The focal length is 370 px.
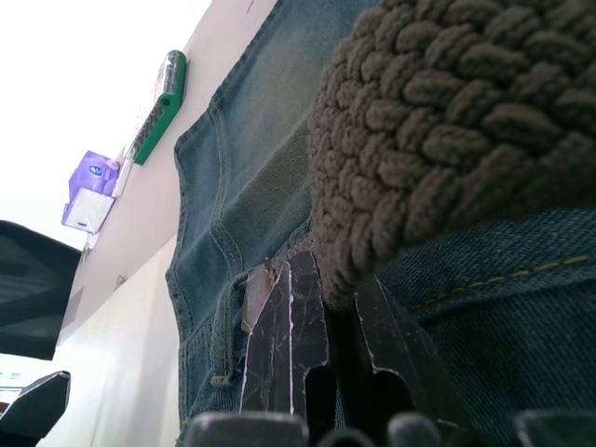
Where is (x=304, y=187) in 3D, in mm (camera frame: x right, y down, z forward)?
(2, -17, 189)

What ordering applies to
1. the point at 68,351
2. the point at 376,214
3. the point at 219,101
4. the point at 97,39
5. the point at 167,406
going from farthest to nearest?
the point at 97,39 → the point at 68,351 → the point at 219,101 → the point at 167,406 → the point at 376,214

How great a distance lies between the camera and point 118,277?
46.2cm

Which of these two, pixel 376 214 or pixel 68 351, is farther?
pixel 68 351

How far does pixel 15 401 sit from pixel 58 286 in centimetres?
87.9

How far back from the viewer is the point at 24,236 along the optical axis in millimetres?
834

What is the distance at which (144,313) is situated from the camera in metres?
0.342

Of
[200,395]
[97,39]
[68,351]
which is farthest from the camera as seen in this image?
[97,39]

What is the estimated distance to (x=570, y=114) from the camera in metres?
0.049

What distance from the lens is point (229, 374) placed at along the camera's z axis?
164mm

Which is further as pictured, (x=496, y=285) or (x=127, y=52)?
(x=127, y=52)

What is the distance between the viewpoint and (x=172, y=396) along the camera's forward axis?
24.5 centimetres

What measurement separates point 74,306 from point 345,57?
2.437 ft

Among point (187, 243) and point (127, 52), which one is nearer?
point (187, 243)

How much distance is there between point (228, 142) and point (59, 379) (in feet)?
0.653

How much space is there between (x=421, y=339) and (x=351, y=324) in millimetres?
13

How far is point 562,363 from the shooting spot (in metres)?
0.080

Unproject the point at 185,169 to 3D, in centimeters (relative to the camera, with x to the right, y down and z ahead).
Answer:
(-11.3, -5.2, 36.3)

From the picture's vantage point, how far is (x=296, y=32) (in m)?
0.251

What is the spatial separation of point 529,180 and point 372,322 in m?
0.035

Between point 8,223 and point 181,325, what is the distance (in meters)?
0.807

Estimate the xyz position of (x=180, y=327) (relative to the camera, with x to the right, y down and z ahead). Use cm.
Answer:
(-8.2, 7.3, 25.0)

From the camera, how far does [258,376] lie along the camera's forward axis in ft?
0.198
